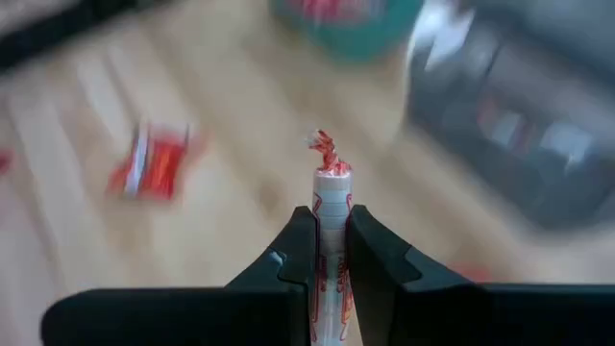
[INFO] point (104, 110) behind the pinkish stick at (330, 196) (depth): 27.2 cm.
[INFO] point (198, 24) behind point (506, 135) (depth): 12.4 cm.
[INFO] point (139, 57) behind point (282, 243) (depth): 33.1 cm.
[INFO] point (489, 201) observed depth: 27.6 cm.
[INFO] point (228, 259) distance to camera: 27.3 cm.
